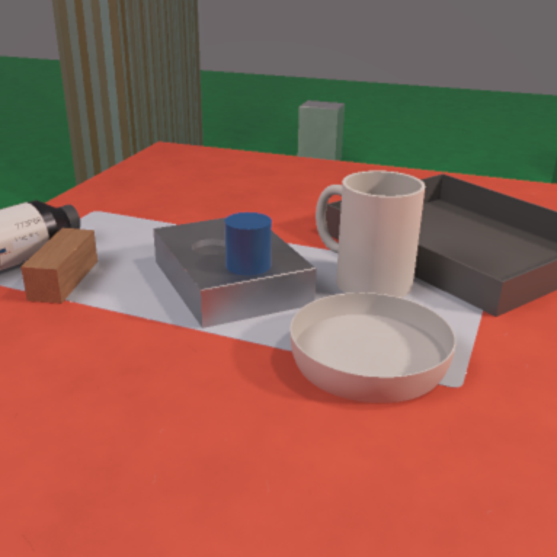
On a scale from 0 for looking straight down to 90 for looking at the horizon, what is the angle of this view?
64°.

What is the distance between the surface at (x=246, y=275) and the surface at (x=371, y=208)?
12.4 centimetres.

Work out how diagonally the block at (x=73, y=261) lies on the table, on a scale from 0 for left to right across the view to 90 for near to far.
83°.

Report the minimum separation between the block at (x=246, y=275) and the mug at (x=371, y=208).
3.7 centimetres.

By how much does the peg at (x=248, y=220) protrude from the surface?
4.3 centimetres.

